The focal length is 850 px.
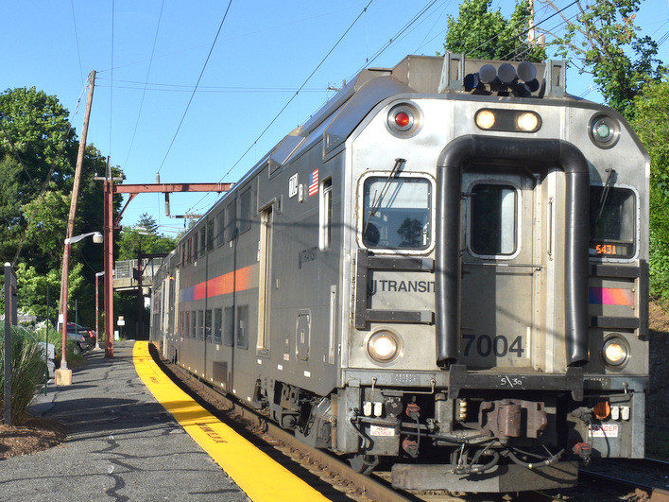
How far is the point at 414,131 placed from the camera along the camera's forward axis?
283 inches

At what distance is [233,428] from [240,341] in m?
1.43

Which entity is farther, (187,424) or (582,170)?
(187,424)

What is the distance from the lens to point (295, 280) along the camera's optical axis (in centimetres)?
902

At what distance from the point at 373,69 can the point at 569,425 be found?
4288 mm

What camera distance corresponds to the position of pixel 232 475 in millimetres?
8738

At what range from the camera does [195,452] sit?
10.3 meters

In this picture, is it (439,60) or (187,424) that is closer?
(439,60)

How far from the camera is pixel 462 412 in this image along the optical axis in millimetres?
6932

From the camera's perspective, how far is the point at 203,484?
27.2 ft

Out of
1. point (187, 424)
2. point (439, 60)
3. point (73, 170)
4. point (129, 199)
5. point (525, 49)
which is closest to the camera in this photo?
point (439, 60)

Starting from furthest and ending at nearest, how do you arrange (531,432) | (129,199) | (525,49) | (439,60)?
(129,199)
(525,49)
(439,60)
(531,432)

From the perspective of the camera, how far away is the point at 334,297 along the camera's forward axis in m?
7.27

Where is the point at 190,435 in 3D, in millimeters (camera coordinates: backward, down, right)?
(-11828, 2560, -2005)

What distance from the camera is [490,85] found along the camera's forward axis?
7499 mm

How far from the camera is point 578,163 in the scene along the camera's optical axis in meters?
7.04

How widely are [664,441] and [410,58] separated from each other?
23.4ft

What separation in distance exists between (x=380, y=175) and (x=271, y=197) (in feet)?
12.2

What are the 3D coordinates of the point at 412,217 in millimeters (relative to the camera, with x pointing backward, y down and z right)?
(-7177, -279, 655)

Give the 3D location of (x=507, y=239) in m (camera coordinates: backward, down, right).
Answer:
(-7.42, -0.10, 1.50)

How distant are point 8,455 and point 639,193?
297 inches

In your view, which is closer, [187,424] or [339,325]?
[339,325]

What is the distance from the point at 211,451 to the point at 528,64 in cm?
593
